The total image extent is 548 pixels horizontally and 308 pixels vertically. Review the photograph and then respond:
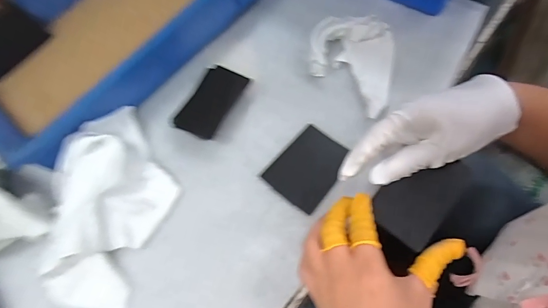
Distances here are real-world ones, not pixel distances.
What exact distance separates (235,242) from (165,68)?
0.221 meters

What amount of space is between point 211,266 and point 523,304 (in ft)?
0.863

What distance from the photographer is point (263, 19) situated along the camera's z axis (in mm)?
460

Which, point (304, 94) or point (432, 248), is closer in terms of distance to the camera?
point (432, 248)

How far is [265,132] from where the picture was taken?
39.0 cm

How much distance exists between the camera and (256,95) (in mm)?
406

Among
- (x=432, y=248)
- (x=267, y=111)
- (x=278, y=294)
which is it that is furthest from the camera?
(x=267, y=111)

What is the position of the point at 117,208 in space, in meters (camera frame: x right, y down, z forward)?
(-0.156, 0.055, 0.354)

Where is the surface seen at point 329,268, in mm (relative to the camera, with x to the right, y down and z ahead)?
(41, 84, 241)

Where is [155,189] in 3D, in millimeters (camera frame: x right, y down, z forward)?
(-127, 39, 377)

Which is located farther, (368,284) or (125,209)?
(125,209)

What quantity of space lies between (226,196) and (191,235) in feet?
0.173

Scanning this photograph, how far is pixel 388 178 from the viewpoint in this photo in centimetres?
26.7

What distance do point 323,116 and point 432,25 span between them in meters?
0.187

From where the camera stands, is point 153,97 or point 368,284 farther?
point 153,97

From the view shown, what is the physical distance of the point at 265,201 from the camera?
35.4cm

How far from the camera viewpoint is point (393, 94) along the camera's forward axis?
38.2 cm

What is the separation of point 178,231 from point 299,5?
33.2cm

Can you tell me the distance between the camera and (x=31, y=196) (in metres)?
0.383

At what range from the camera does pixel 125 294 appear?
33.4 cm

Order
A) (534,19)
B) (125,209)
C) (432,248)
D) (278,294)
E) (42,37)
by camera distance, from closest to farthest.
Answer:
(432,248) < (278,294) < (125,209) < (42,37) < (534,19)

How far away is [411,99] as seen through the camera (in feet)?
1.232

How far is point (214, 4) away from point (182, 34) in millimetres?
55
